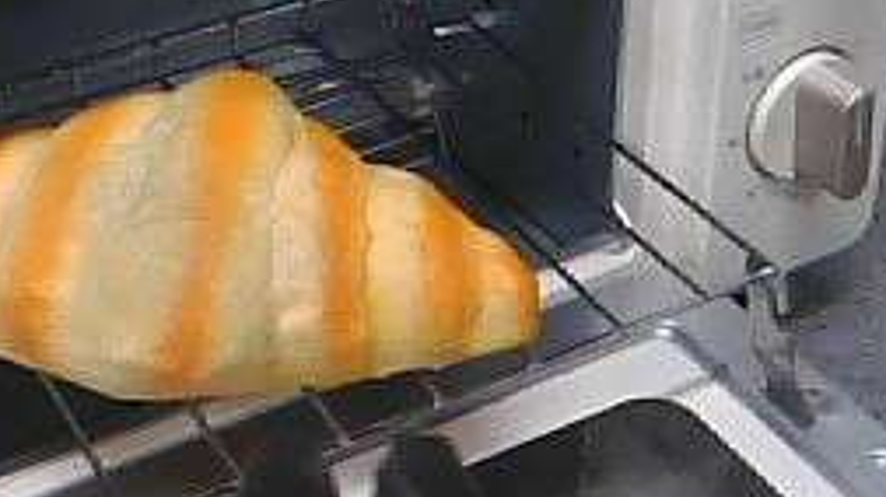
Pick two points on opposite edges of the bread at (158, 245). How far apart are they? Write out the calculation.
Physical size ~ 6.4 cm
Edge pixels: (145, 92), (172, 395)
Size in the image = sqrt((172 - 145)**2 + (395 - 92)**2) = 304 px
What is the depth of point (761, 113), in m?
0.415
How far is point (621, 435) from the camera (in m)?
0.442
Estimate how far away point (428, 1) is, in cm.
50.0
